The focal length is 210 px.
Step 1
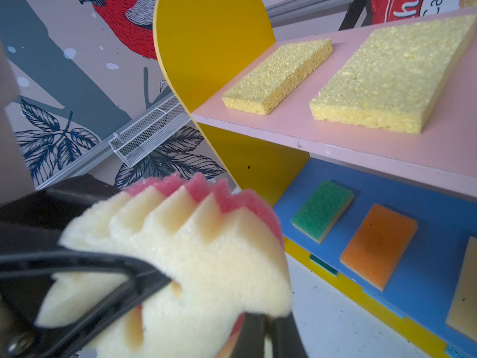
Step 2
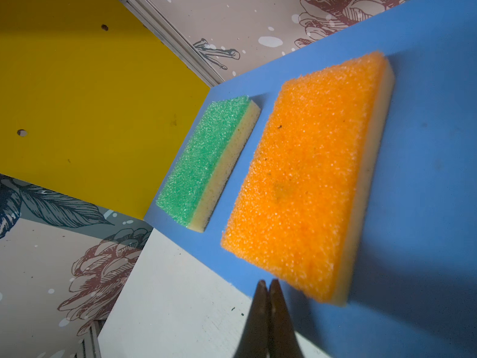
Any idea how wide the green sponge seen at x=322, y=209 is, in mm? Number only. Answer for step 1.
69
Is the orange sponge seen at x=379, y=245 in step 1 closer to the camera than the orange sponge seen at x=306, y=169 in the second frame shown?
no
